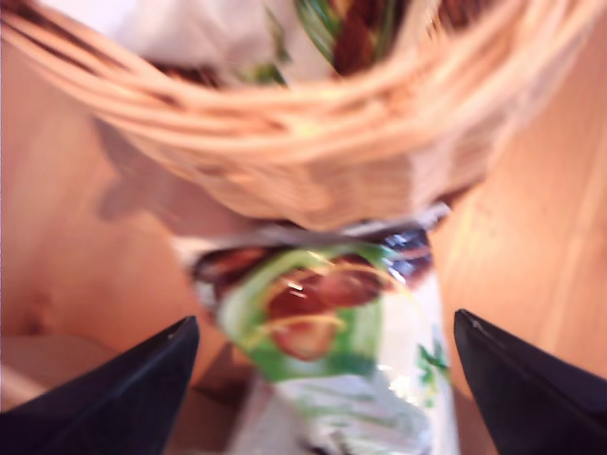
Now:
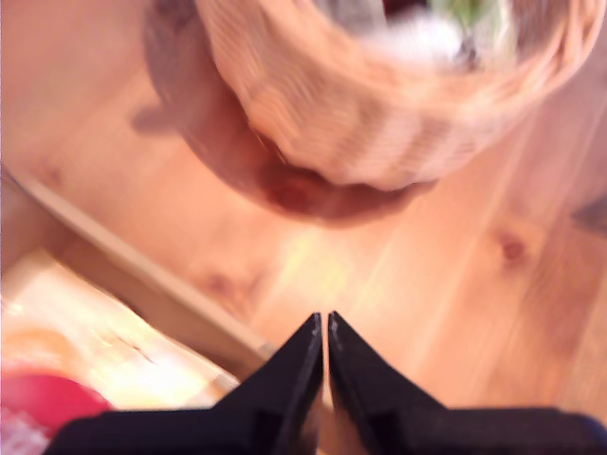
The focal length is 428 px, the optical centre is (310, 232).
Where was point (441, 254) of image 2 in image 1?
[503, 254]
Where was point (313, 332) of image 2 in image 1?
on the gripper
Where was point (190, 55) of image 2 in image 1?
hidden
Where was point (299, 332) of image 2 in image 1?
on the gripper
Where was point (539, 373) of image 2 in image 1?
out of view
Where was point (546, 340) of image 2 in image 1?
out of view
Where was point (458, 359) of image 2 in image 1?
hidden
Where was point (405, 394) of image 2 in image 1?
on the gripper
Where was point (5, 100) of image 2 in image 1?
out of view
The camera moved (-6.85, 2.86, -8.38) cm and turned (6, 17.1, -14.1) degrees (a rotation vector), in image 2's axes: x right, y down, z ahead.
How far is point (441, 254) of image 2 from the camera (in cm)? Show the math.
In image 1: (503, 254)
Lens distortion: small
Corrected for the turn = (503, 254) rotated by (-6, -17.1, 14.1) degrees = (351, 324)
Disparity in x = 351 - 441 = -90 px
Pixels from centre = 351 - 310 = 41 px
Depth = (focal length · move right - pixels from centre · move ahead) / disparity = (428 · (-6.85) - 41 · (-8.38)) / (-90) = (-2931.8 - (-343.58)) / (-90) = -2588.22 / (-90) = 28.8 cm
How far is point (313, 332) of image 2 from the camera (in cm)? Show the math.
In image 1: it moves with the camera, so can't triangulate
Depth ≈ 11.5 cm
